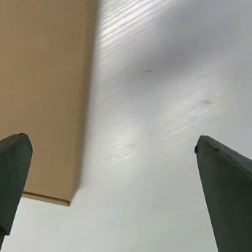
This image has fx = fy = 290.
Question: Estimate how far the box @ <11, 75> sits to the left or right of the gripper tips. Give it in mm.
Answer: left 94 millimetres

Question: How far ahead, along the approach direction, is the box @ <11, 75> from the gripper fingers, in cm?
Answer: 9.8 centimetres

